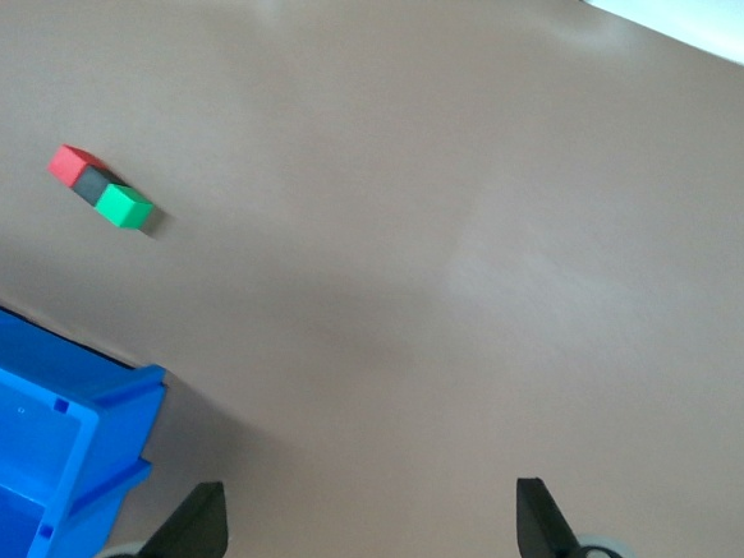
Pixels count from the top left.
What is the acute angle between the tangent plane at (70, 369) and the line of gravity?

4 deg

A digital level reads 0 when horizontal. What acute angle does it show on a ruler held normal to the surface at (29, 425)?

90 deg

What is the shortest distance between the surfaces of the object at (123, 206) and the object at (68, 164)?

1.3 inches

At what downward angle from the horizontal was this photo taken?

81 deg

